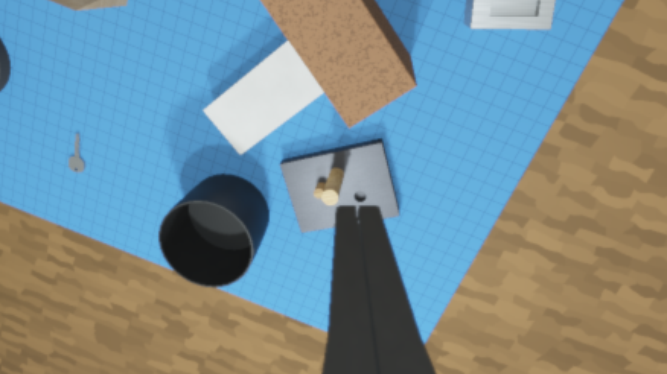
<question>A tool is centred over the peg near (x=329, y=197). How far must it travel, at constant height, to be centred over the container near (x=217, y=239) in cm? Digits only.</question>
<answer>14.3</answer>
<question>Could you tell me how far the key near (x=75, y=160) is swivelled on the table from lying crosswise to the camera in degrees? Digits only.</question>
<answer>76</answer>
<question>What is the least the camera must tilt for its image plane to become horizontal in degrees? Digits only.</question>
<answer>25</answer>
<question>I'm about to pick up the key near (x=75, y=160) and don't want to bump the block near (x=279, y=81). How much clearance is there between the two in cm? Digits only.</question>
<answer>17.2</answer>
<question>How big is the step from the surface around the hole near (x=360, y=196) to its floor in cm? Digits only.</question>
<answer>0.9</answer>
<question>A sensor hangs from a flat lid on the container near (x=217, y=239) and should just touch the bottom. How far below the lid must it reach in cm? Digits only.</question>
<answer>7.2</answer>
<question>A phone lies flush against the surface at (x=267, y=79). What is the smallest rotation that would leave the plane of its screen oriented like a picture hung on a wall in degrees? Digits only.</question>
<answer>90</answer>
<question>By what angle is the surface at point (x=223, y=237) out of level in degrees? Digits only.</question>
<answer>1</answer>
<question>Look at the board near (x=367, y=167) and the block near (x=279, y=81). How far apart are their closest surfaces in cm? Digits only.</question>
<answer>3.5</answer>
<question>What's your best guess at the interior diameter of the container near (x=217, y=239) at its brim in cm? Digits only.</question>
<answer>9.9</answer>
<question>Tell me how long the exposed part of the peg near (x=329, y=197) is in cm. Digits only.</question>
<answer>5.8</answer>
